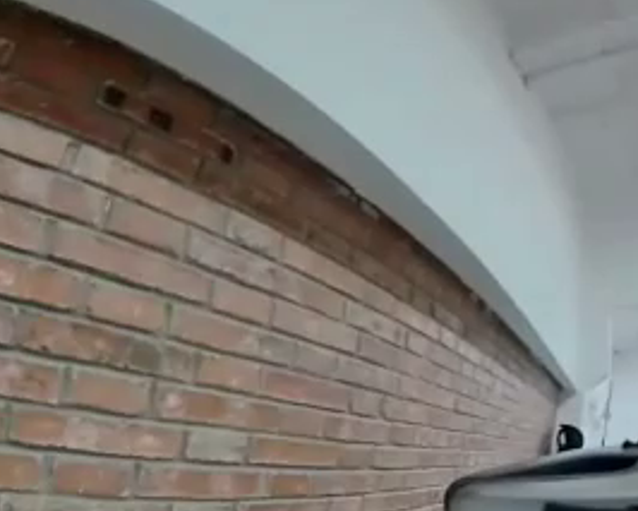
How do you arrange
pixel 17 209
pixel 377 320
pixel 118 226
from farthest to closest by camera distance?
pixel 377 320
pixel 118 226
pixel 17 209

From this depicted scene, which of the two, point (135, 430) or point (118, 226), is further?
point (118, 226)

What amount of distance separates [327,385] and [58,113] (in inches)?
25.32

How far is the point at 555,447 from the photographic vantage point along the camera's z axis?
237.7 cm

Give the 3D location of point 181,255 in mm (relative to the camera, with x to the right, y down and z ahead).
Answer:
(-198, -6, 510)

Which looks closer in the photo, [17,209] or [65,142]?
[17,209]

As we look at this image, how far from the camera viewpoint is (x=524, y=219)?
1.402 meters

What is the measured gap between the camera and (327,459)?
66.0 centimetres

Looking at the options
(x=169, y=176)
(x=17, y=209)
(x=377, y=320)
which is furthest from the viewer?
(x=377, y=320)

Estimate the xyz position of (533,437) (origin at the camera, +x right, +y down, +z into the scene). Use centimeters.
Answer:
(137.7, 101.8, 198.1)

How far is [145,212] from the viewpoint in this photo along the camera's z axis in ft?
1.582

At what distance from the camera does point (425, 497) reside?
950mm

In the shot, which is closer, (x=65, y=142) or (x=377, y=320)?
(x=65, y=142)

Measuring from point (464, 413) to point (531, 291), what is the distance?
0.554m

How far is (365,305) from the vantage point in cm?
81.3

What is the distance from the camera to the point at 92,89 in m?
0.458

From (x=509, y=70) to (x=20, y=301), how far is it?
2131 mm

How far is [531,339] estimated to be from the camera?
5.089 ft

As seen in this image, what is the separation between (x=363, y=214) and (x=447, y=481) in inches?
35.74

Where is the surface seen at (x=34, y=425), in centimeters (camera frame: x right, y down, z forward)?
(-33.4, 18.8, 31.0)

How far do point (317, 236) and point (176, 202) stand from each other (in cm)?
29.8

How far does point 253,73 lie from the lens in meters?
0.514

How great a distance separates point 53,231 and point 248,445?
43.9 centimetres
